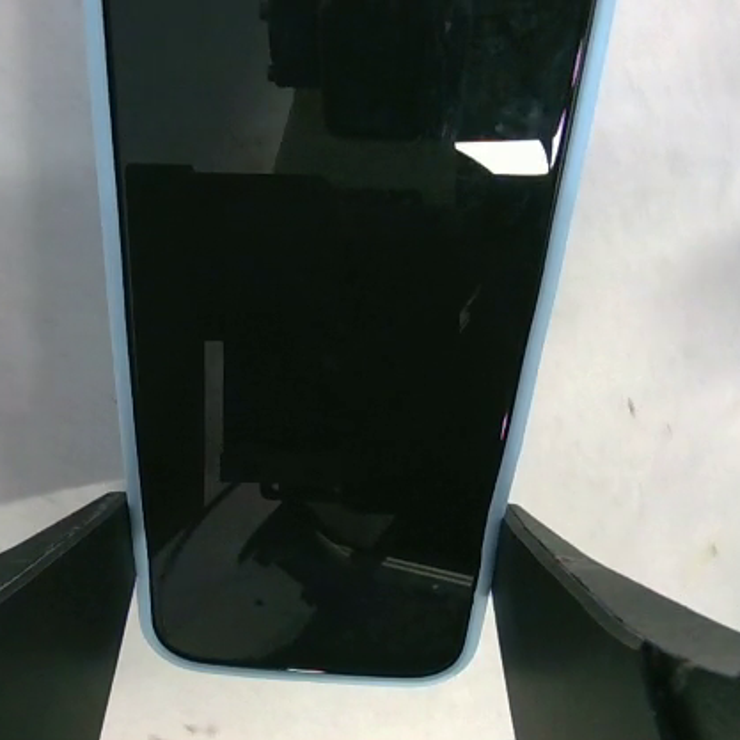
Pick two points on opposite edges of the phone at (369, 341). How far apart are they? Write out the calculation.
True size ~ 7.3 cm
Edge pixels: (114, 341), (542, 341)
Size in the image = 542 - 114 = 428 px
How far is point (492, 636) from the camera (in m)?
0.276
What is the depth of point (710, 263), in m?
0.197
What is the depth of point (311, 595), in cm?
14.3
